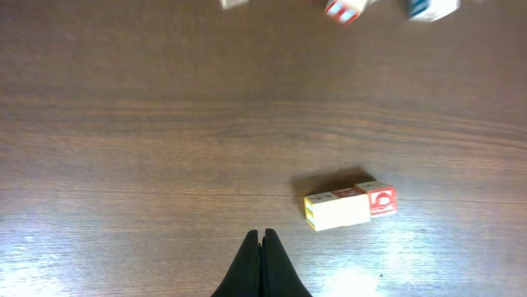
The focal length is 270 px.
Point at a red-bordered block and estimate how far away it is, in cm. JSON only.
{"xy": [381, 192], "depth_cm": 28.1}
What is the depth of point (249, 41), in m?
0.274
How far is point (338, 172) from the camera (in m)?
0.304
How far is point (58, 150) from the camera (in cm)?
25.4
